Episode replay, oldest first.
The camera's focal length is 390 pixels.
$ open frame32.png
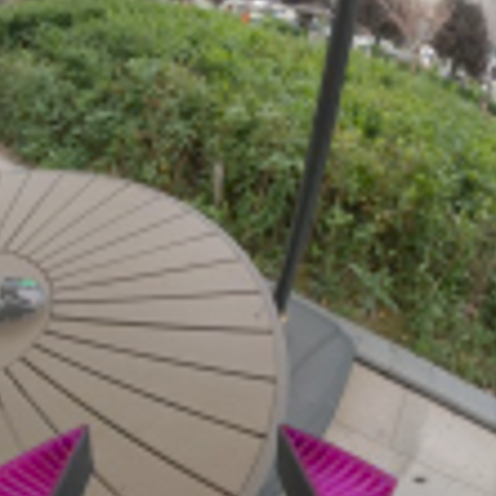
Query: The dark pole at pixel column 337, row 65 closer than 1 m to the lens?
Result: Yep.
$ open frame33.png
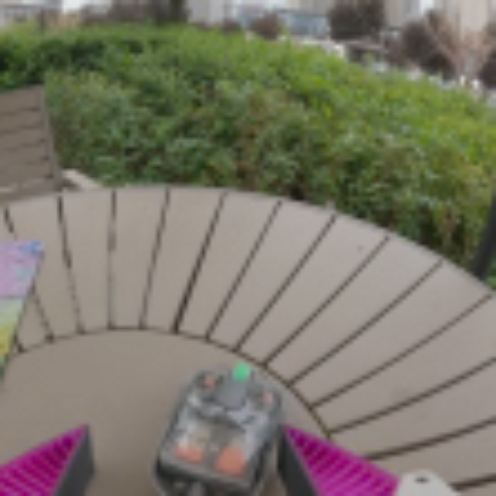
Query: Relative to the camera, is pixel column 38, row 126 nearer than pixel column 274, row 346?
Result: Nope.
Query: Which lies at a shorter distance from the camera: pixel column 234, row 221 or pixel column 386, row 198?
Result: Pixel column 234, row 221, I think.
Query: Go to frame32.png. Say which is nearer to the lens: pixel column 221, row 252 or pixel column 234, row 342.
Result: The nearer one is pixel column 234, row 342.
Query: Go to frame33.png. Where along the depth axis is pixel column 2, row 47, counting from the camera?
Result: About 2.562 m from the camera.
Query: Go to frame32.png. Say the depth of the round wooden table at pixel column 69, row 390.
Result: 0.362 m or so.
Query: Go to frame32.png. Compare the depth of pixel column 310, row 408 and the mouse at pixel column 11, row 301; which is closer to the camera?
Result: It looks like the mouse at pixel column 11, row 301 is nearer.
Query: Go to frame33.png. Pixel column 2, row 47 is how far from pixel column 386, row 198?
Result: About 3.233 m, straight-line.
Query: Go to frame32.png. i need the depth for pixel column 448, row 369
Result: About 1.542 m from the camera.
